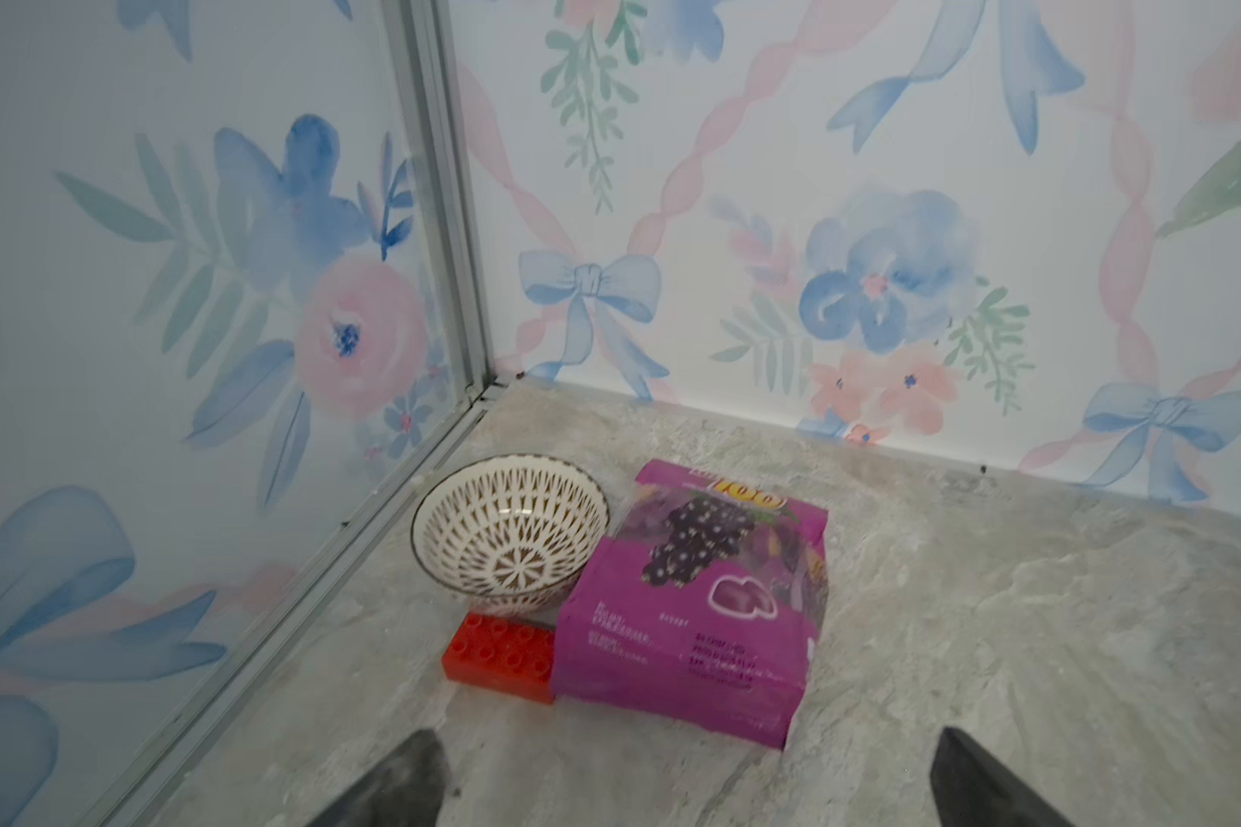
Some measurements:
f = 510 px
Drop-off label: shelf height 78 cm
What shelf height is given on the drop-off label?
The shelf height given is 78 cm.
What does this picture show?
It shows a purple packet, a patterned cream bowl and a red toy brick grouped together near the corner of two flower-patterned walls.
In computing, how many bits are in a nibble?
Four bits
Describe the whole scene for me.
A purple packet with dark grapes printed on it, a red toy brick and a cream bowl with a dark pattern sit close together on a grey marble-patterned surface. Behind them and to the left are pale walls decorated with blue and pink flowers, ribbons and bows. Two dark, blurry gripper tips show at the bottom edge.
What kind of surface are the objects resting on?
They are resting on a grey, marble-patterned surface.
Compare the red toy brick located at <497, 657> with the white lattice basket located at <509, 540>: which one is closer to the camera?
Pretty sure it's the red toy brick.
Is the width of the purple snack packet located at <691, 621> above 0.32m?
No
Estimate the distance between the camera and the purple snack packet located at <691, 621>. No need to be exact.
Estimated at 0.26m.
